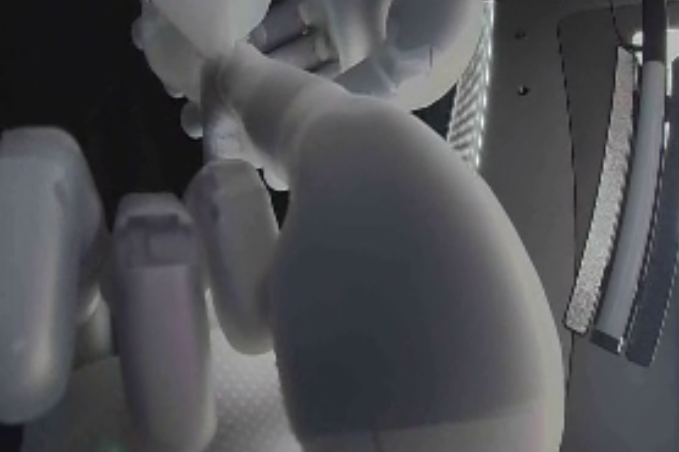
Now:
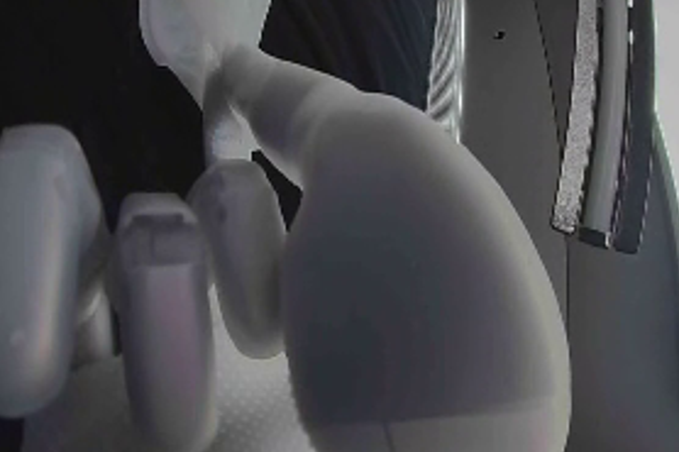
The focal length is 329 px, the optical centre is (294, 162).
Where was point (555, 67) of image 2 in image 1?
[578, 132]
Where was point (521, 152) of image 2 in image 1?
[536, 216]
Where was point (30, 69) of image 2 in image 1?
[38, 76]
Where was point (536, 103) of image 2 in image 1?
[555, 168]
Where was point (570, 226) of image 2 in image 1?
[582, 325]
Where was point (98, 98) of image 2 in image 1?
[106, 116]
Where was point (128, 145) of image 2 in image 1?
[132, 168]
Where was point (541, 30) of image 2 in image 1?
[566, 92]
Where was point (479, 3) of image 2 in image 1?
[506, 57]
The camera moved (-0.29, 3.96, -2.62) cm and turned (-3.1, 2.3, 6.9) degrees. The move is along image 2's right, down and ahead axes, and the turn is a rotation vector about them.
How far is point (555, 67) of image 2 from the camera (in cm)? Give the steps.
In image 1: (578, 132)
Lens distortion: too large to triangulate
Depth by eye ≈ 148.5 cm
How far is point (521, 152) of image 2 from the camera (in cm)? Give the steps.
In image 1: (536, 216)
Lens distortion: too large to triangulate
Depth by eye ≈ 143.1 cm
